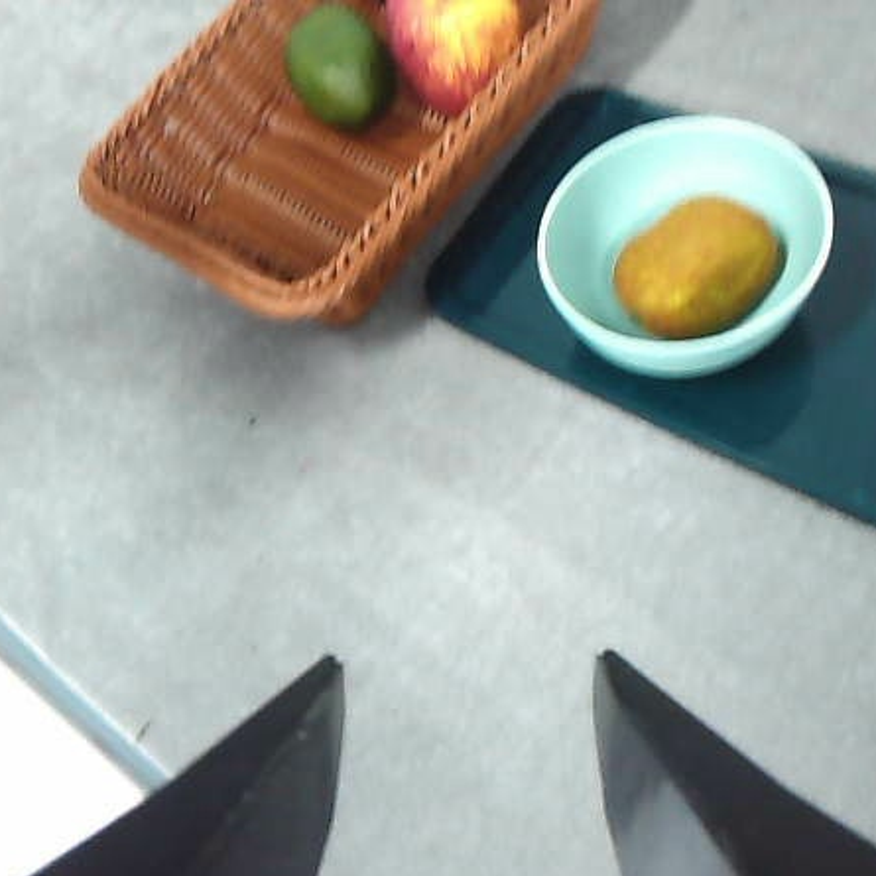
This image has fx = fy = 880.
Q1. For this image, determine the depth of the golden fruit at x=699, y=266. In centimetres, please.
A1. The golden fruit at x=699, y=266 sits about 37 centimetres away.

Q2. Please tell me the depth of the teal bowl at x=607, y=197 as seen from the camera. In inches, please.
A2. Estimated at 16 inches.

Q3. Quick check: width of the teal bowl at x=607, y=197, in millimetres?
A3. 121 millimetres

